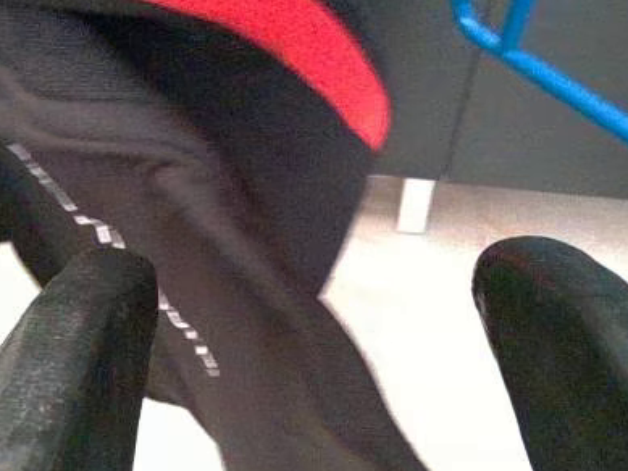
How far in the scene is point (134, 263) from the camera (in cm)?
8.6

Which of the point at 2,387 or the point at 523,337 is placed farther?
the point at 523,337

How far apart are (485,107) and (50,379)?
58.1 cm

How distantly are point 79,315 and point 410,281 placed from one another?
0.84m

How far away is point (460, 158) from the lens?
0.67 m

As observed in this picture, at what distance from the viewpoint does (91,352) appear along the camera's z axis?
0.07 m

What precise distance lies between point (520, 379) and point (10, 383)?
66 millimetres

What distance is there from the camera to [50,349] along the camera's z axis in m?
0.06

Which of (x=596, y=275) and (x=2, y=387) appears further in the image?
(x=596, y=275)

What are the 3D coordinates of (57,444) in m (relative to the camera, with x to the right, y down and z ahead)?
(-0.023, 0.018, 0.056)

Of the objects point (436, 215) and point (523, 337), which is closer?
point (523, 337)

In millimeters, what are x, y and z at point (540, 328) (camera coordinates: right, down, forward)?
(28, 12, 84)

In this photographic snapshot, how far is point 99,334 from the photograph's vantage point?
2.65 inches

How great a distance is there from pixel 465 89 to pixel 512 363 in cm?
52.0

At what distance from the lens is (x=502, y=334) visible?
98 mm

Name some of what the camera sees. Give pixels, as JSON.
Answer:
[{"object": "blue hanger", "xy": [585, 102]}]

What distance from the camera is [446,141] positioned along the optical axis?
0.65 meters

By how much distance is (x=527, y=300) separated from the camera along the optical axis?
8.8 centimetres
